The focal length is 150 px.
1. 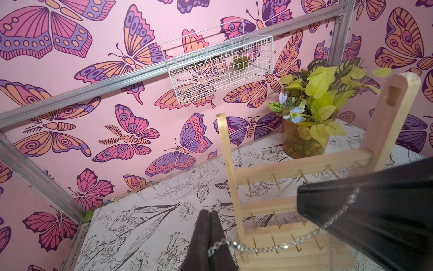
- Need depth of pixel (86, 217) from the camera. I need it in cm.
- About 59.9 cm
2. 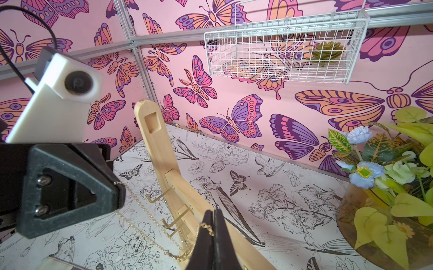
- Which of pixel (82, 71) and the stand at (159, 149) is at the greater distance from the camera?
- The stand at (159, 149)
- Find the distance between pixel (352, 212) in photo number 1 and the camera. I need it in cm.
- About 7.2 cm
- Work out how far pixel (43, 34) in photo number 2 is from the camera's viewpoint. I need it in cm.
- About 48.2 cm
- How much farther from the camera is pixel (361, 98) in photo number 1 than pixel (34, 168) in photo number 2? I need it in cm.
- 50.1 cm
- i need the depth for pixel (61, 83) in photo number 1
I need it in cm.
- About 41.9 cm
